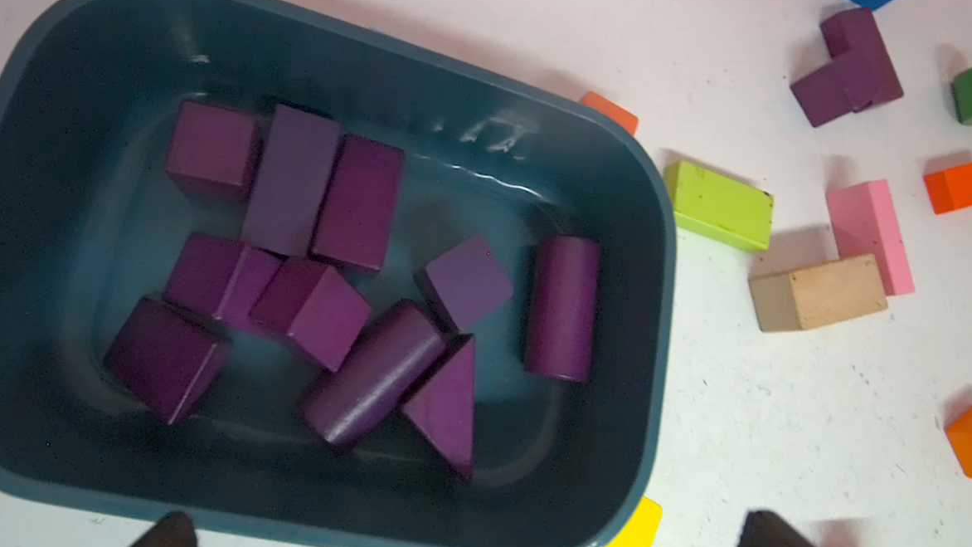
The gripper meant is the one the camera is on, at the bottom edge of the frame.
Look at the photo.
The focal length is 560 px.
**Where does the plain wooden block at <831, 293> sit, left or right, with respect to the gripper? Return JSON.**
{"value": "right"}

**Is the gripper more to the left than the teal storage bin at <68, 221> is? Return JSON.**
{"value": false}

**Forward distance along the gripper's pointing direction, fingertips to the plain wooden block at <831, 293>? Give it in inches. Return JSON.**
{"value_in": 7.1}

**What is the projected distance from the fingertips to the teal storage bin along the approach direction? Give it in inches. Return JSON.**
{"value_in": 5.2}

